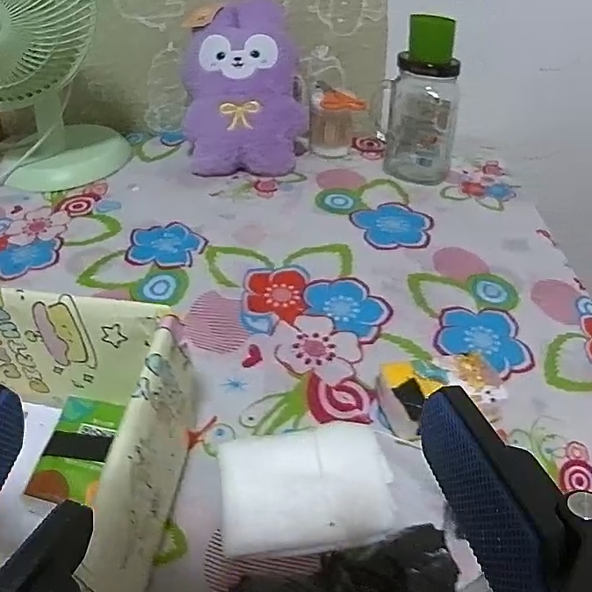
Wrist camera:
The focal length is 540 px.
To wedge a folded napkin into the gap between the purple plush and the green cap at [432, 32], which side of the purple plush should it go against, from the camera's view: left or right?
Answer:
right
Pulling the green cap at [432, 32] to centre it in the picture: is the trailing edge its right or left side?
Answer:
right
